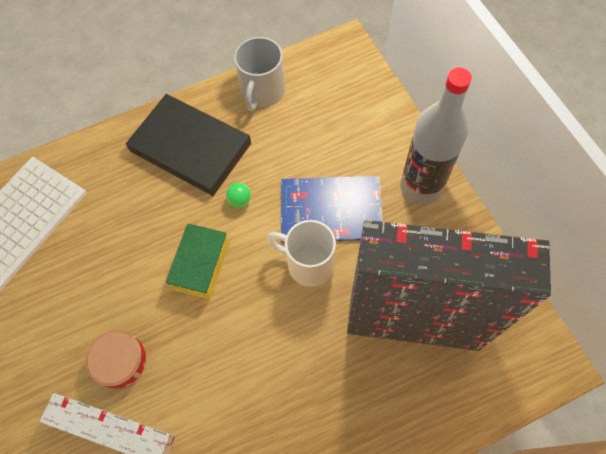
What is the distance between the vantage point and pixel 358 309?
2.530ft

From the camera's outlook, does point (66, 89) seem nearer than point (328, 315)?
No

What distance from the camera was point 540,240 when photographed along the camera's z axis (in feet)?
2.096

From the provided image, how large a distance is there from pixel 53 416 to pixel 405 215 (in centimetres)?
63.7

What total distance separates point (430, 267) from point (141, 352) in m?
0.484

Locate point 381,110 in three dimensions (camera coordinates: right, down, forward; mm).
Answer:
(147, -219, 1076)

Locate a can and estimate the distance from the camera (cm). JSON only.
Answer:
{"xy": [115, 359], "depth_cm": 87.0}

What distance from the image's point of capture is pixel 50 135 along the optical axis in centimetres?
180.0

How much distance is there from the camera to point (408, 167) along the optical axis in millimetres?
930

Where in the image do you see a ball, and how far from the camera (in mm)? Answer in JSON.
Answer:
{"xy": [239, 195], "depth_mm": 969}

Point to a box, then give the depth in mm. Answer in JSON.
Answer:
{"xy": [105, 427], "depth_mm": 827}

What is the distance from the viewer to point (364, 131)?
1.058m

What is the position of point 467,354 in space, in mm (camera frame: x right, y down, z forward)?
(256, 198, 894)

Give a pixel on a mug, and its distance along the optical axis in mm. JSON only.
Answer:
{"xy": [308, 251], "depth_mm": 964}

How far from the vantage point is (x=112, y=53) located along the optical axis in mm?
1922

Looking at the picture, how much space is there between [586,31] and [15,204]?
5.910 ft

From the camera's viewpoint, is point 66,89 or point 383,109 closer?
point 383,109

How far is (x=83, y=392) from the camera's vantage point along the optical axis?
0.887 meters

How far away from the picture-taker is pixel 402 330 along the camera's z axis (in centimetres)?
84.2

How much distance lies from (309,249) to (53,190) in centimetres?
46.6

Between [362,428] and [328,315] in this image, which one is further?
[328,315]
